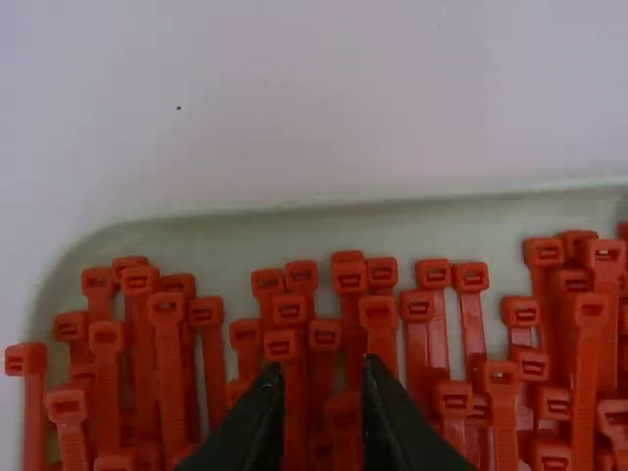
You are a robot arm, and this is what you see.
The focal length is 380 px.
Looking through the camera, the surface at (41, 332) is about 11 cm away.
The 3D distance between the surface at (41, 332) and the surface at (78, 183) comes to 5 cm.
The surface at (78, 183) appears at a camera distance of 13 cm.
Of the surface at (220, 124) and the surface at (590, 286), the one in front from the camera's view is the surface at (590, 286).
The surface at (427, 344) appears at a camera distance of 11 cm.
